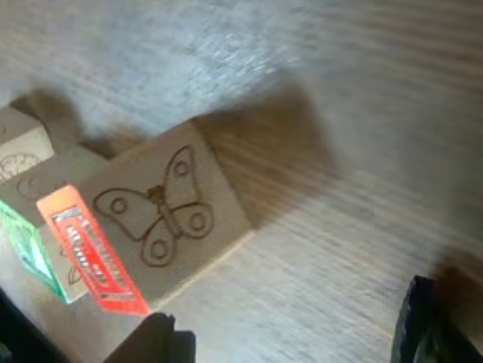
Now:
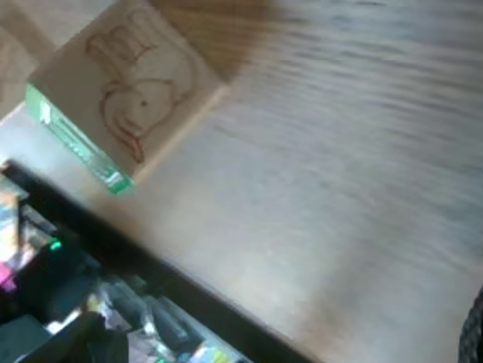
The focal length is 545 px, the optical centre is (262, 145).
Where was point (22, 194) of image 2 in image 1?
out of view
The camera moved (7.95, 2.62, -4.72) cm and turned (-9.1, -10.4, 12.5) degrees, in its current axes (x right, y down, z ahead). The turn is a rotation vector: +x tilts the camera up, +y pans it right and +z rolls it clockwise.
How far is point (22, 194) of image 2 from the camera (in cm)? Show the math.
In image 1: out of view, so can't triangulate
Depth ≈ 57.0 cm
